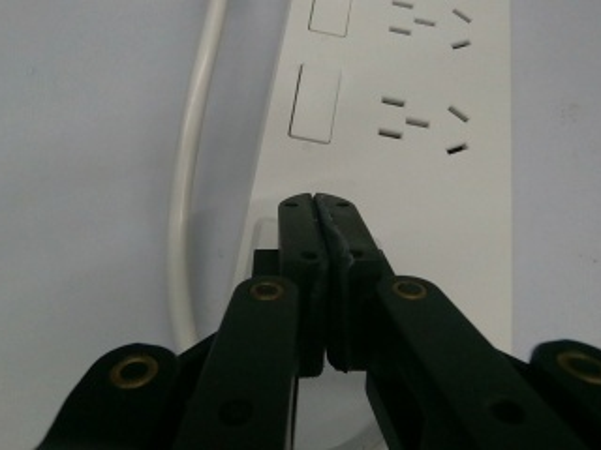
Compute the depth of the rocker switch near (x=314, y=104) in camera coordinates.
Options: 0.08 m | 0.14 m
0.14 m
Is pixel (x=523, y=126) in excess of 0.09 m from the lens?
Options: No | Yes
Yes
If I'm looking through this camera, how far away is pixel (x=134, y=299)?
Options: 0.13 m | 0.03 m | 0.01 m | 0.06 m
0.13 m
